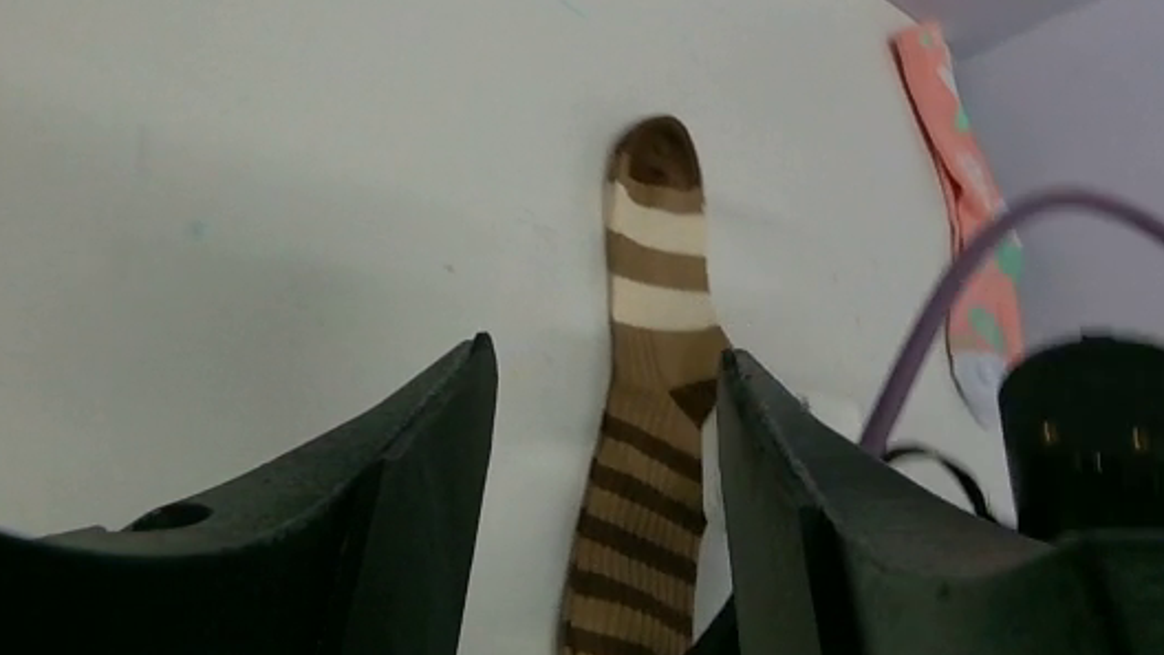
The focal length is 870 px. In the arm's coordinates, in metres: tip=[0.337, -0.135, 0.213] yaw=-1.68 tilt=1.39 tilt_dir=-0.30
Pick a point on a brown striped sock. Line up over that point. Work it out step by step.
Brown striped sock: pixel (629, 596)
Going straight down, the gripper lands at: (181, 490)
Error right in the image ≈ 0.195 m
Error up in the image ≈ -0.022 m
Image right, in the arm's axes = (cos(yaw), sin(yaw)) = (cos(-1.68), sin(-1.68)) = (-0.109, -0.994)
Image up, in the arm's axes = (-sin(yaw), cos(yaw)) = (0.994, -0.109)
Move = error right × image right + error up × image up = 0.195 × (-0.109, -0.994) + (-0.022) × (0.994, -0.109) = (-0.043, -0.191) m
Goal = tip + move = (0.337, -0.135) + (-0.043, -0.191) = (0.294, -0.326) m
Length of the move = √((-0.043)² + (-0.191)²) = 0.196 m
Already lined up (within 0.02 m)? 0.196 ≥ 0.02, so no
